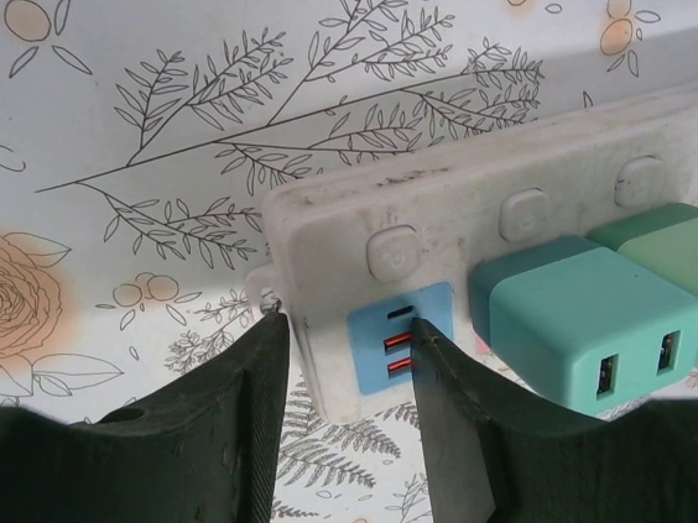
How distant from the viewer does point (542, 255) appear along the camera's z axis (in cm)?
14.3

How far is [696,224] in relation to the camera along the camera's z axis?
0.143 meters

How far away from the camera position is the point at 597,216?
0.502 feet

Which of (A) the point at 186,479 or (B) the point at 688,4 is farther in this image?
(B) the point at 688,4

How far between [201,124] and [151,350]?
0.250ft

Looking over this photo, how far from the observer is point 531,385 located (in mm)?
128

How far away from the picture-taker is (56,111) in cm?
12.2

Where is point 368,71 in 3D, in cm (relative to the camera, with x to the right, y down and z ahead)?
(0.6, -5.6, 14.2)

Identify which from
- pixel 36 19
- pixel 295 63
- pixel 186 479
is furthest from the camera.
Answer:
pixel 295 63

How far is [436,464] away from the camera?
0.110m

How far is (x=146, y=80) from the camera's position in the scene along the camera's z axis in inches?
4.93

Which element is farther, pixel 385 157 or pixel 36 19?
pixel 385 157

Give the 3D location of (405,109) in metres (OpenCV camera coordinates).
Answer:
(0.017, -0.047, 0.151)

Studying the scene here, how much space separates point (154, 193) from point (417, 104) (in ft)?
0.275

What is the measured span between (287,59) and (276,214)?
43 mm

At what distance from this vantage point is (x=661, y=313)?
0.114 m

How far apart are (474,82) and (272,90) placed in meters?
0.065
